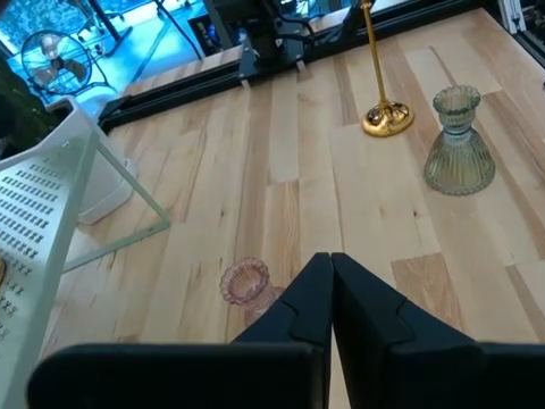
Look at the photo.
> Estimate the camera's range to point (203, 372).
1.4 inches
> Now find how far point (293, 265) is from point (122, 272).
9.3 inches
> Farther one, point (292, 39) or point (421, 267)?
Point (292, 39)
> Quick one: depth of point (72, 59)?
155.3 inches
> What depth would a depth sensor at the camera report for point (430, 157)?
15.5 inches
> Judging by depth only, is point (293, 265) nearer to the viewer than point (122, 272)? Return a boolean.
True
